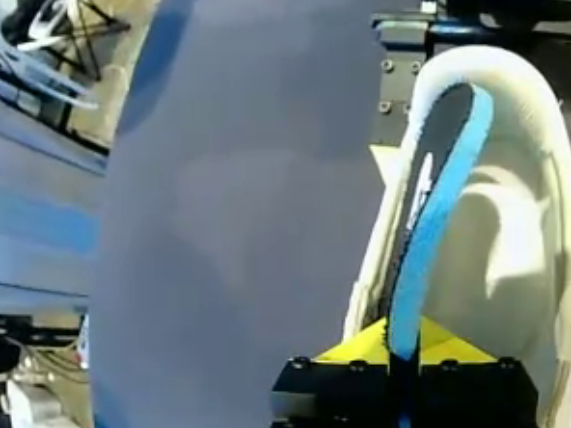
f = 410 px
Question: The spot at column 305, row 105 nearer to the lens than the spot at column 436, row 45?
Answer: Nope

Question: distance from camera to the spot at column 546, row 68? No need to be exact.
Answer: 190 mm

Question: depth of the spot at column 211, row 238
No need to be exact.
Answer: 298 mm

